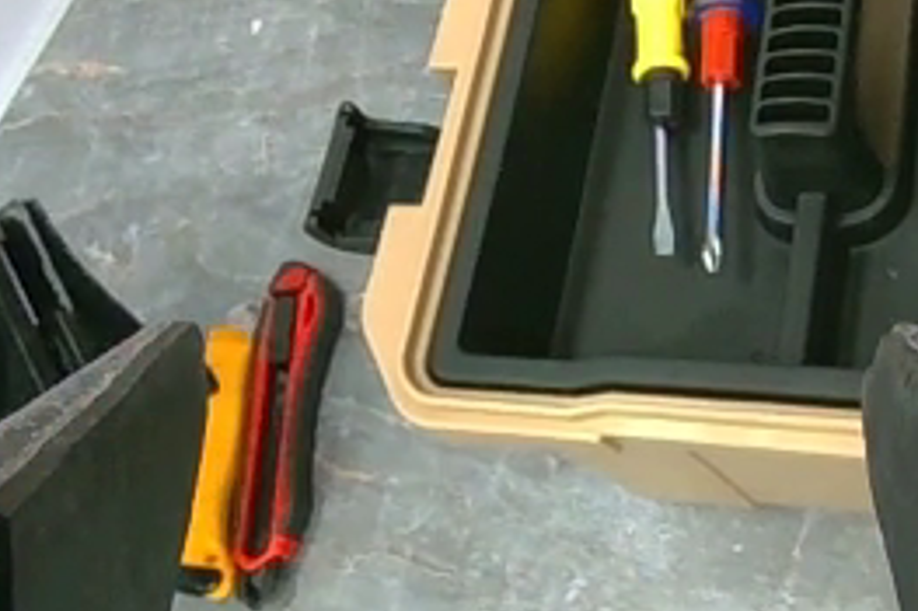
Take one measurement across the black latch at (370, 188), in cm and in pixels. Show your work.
Physical span ≈ 4.9 cm
Edges: (352, 250), (389, 123)
Span in the image = √((389 - 352)² + (250 - 123)²) = 132 px
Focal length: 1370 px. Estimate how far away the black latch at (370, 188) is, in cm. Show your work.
Distance = focal length · physical span / span in the image = 1370 · 4.9 / 132 = 50.9 cm
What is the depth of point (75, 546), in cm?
10.8
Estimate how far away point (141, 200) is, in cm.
73.3
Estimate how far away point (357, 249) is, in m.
0.486
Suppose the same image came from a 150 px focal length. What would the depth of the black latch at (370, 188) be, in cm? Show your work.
Distance = focal length · physical span / span in the image = 150 · 4.9 / 132 = 5.6 cm
